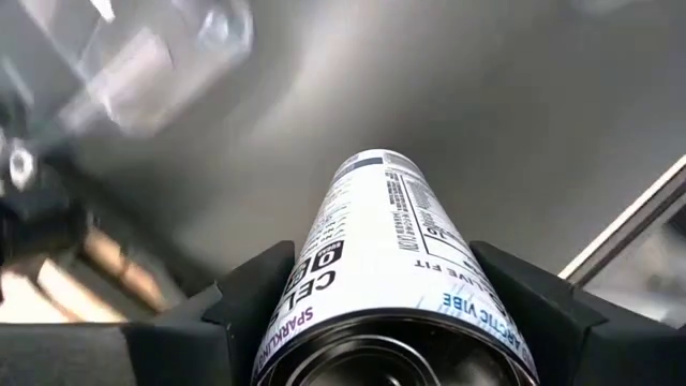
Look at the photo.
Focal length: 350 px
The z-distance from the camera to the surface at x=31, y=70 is 28.9 cm.
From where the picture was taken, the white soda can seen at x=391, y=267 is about 7.0 cm away.
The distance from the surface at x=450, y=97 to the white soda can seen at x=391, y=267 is 22.1 cm.
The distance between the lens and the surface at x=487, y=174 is 26.8 cm.
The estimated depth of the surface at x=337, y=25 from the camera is 25.8 cm.
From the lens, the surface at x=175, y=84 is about 27.9 cm away.
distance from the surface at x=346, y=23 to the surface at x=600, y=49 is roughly 18.3 cm
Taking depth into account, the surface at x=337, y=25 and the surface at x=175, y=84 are 13.8 cm apart.
